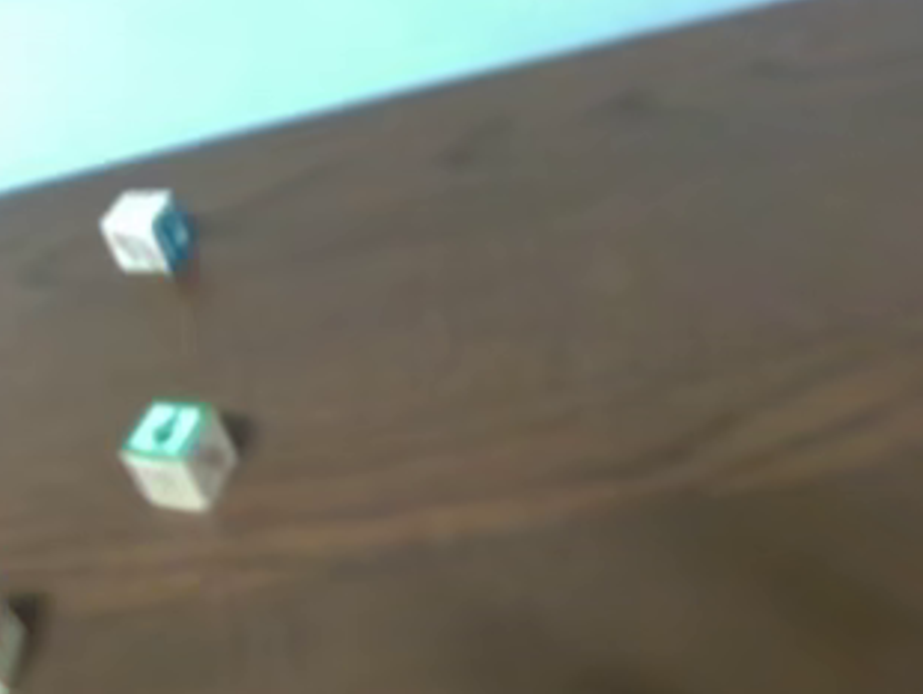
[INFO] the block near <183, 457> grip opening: 0.041 m
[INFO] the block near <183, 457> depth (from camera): 0.365 m
